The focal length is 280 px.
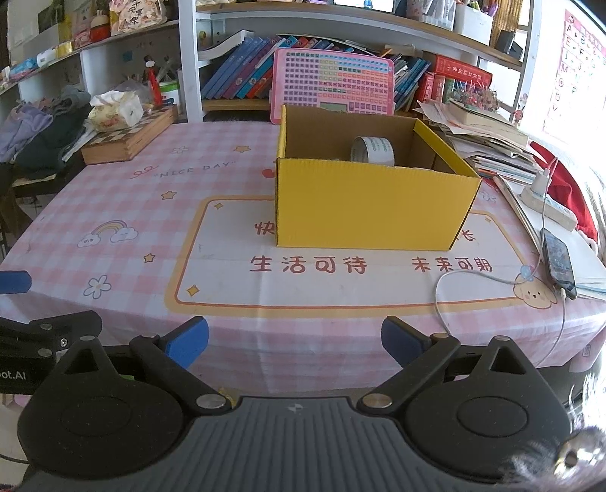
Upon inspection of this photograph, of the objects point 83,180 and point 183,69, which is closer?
point 83,180

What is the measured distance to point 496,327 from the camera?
0.871ft

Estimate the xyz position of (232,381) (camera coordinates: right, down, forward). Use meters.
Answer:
(-0.073, 0.156, 0.310)

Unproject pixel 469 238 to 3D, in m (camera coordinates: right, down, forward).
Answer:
(0.274, -0.021, 0.380)

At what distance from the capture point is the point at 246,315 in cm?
27.6

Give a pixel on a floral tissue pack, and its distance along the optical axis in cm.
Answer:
(115, 112), 49.9 cm

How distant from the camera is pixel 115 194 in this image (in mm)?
429

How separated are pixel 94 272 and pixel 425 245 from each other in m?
0.437

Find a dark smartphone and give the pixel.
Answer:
[559,260]

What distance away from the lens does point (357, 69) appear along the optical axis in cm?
61.3

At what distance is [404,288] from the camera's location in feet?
1.008

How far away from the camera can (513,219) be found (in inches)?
17.21

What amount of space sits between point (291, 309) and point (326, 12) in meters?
0.737

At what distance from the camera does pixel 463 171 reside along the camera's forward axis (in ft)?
1.001

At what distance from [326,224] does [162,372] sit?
0.274 metres

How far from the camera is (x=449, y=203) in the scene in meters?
0.297

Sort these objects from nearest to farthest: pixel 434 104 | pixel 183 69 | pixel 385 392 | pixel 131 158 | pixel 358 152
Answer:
pixel 385 392 → pixel 358 152 → pixel 131 158 → pixel 183 69 → pixel 434 104

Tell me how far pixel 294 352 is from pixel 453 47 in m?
1.098

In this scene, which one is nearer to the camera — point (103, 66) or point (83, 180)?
point (83, 180)

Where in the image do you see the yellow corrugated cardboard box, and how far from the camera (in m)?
(373, 204), 0.301 m

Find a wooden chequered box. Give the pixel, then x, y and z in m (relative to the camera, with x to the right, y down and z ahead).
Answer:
(128, 137), at (-0.361, -0.250, 0.506)
